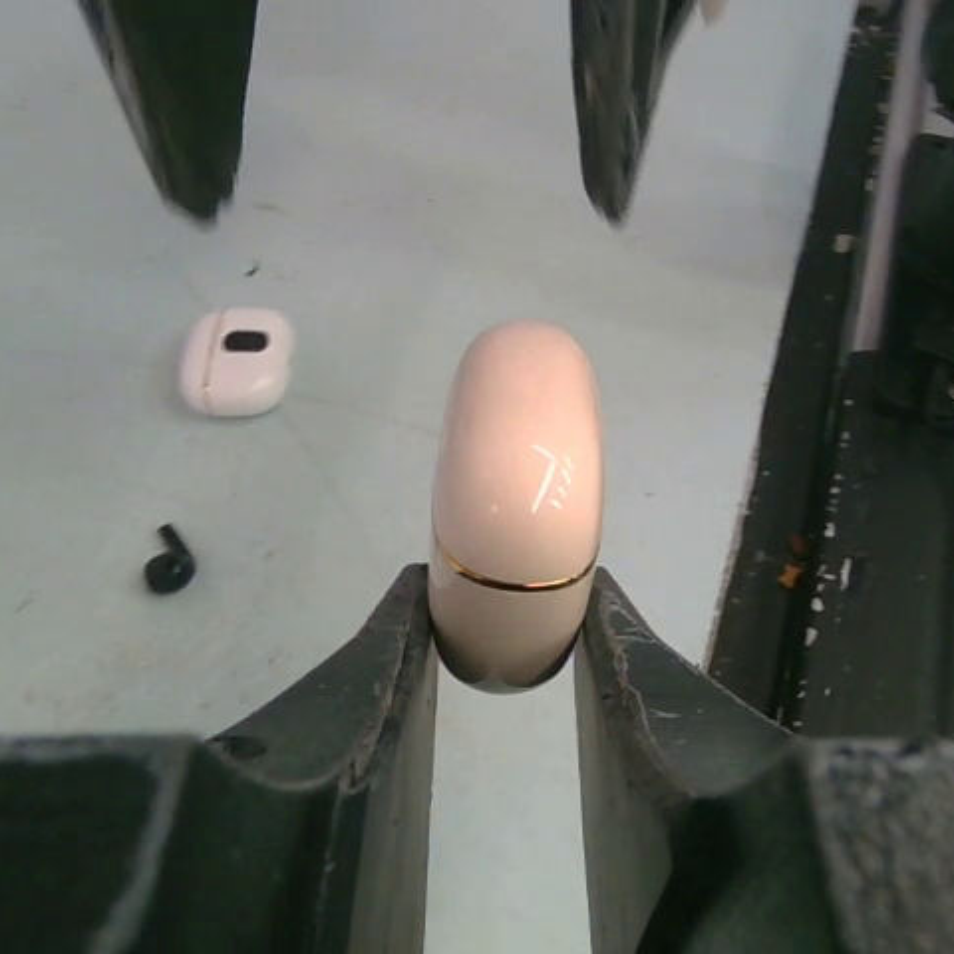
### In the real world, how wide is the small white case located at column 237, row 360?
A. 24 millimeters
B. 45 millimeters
B. 45 millimeters

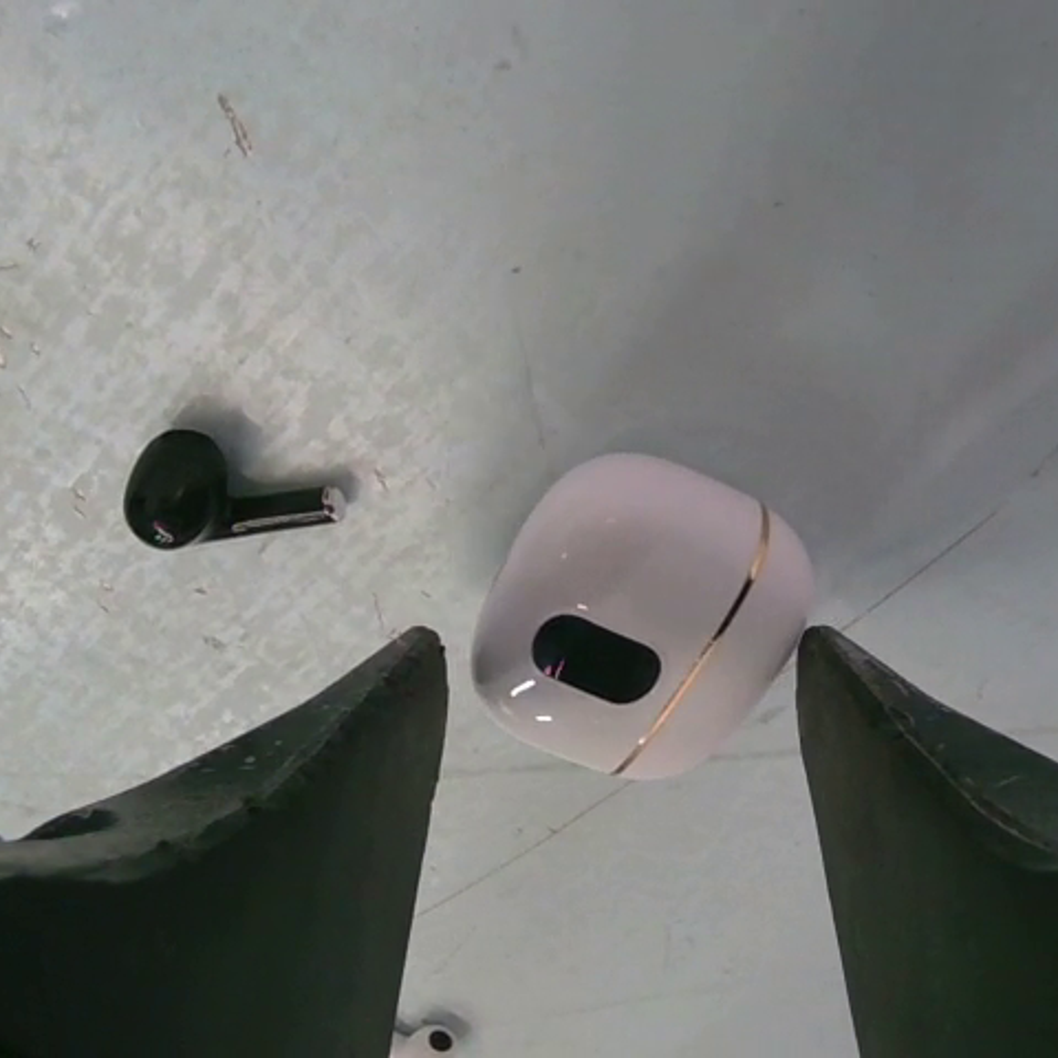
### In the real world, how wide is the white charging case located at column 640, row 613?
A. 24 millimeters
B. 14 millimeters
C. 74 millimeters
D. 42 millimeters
D. 42 millimeters

